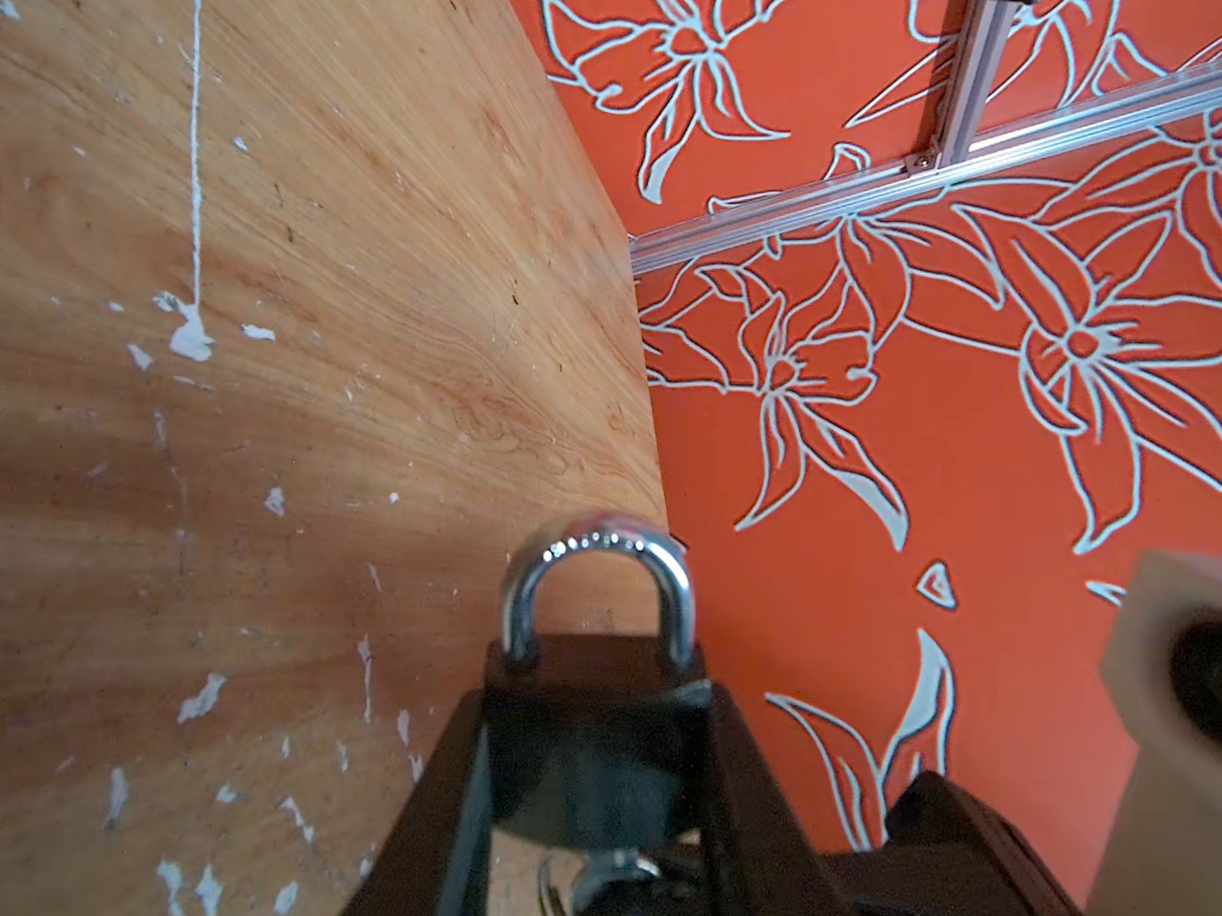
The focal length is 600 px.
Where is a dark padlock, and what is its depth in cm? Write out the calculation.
Position in the image: (595, 703)
Edge pixels: (484, 681), (709, 681)
Size in pixels = 709 − 484 = 225 px
Real size ≈ 3.2 cm
Depth = focal length × real size ÷ size in pixels = 600 × 3.2 ÷ 225 = 8.5 cm
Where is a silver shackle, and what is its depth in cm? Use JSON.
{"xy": [601, 530], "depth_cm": 8.0}
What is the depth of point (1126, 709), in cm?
10.8
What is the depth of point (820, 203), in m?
0.754
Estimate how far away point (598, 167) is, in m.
0.681
